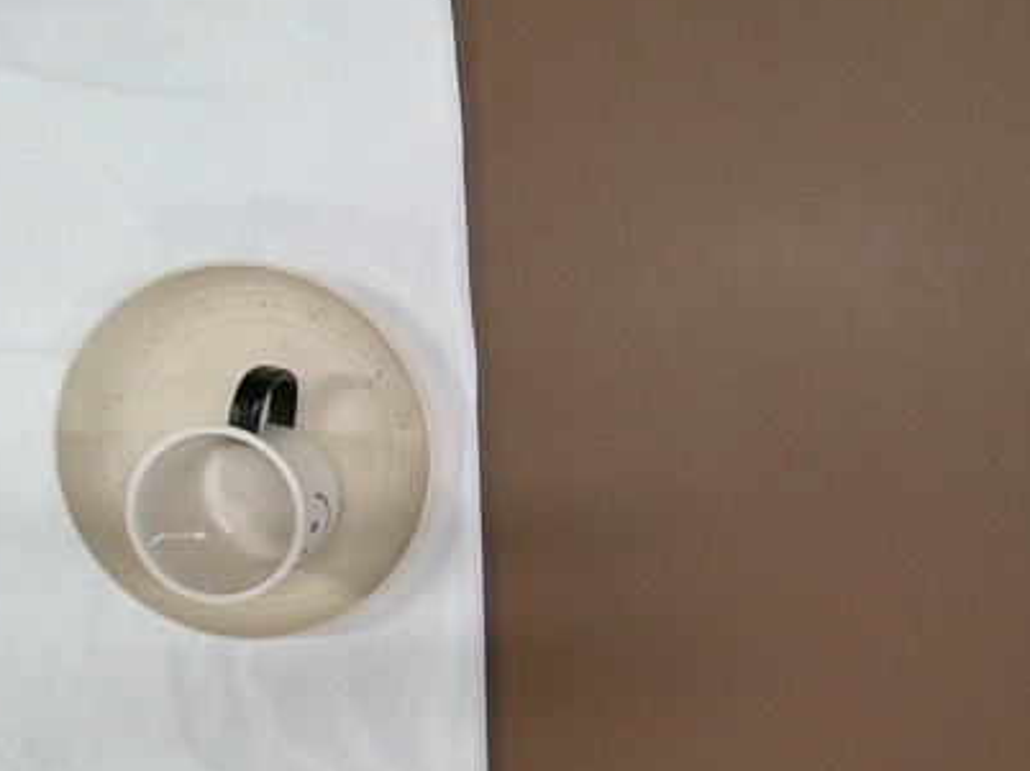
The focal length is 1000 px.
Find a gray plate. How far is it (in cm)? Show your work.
Pixel: (362, 377)
Edge pixels: (107, 315), (381, 588)
Size in pixels = √((381 − 107)² + (588 − 315)²) = 387 px
Real size ≈ 22.8 cm
Distance = focal length × real size / size in pixels = 1000 × 22.8 / 387 = 58.9 cm
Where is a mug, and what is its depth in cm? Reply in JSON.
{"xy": [224, 521], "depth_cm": 61.2}
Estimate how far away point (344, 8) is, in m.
0.578
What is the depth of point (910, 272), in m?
0.606
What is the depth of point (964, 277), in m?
0.607
